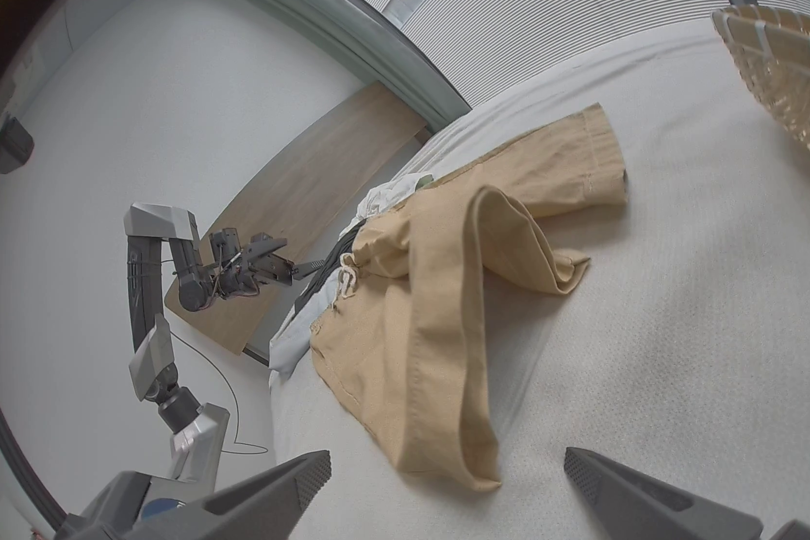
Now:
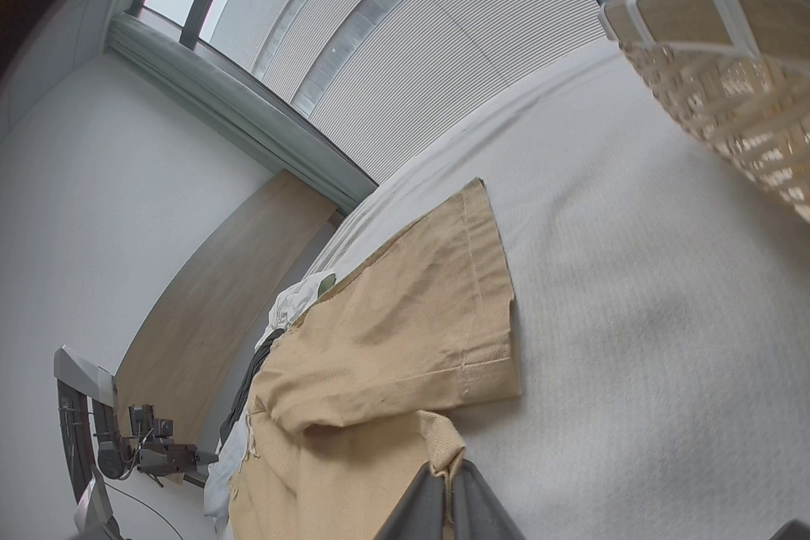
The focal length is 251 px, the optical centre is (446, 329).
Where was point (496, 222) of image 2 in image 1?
[614, 133]
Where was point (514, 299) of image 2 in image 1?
[626, 175]
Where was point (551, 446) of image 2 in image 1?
[654, 241]
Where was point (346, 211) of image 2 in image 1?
[435, 128]
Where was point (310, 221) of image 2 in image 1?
[398, 133]
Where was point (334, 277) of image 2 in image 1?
[431, 176]
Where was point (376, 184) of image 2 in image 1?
[470, 106]
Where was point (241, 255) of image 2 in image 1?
[329, 156]
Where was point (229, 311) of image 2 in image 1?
[312, 206]
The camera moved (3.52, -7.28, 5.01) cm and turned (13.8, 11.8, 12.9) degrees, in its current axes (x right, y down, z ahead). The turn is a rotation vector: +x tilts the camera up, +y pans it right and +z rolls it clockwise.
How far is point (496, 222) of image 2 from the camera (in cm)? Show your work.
In image 1: (614, 133)
Lens distortion: too large to triangulate
Depth ≈ 17.2 cm
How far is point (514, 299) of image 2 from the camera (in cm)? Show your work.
In image 1: (626, 175)
Lens distortion: too large to triangulate
Depth ≈ 12.1 cm
